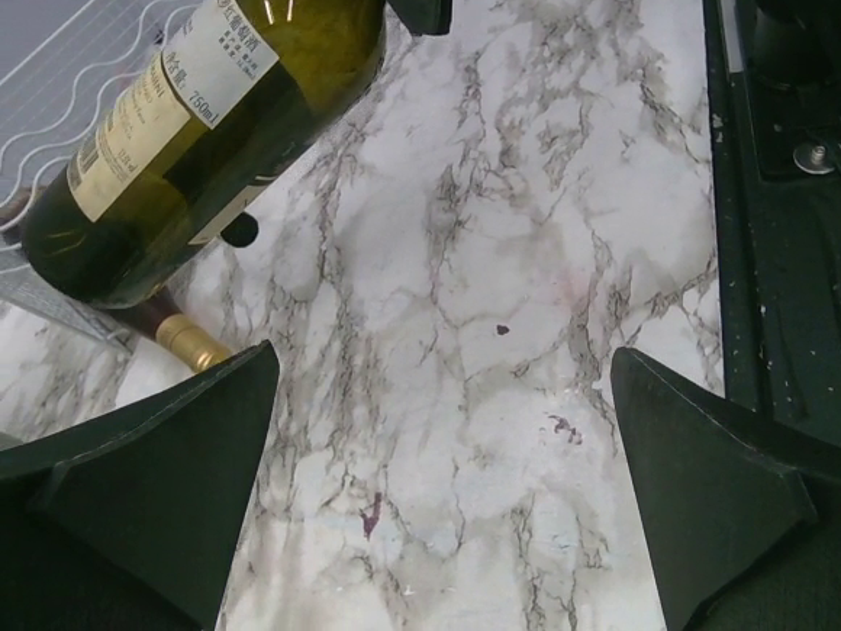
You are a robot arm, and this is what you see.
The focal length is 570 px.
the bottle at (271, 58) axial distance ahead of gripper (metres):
0.14
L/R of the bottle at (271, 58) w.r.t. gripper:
left
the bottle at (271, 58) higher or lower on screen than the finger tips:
higher
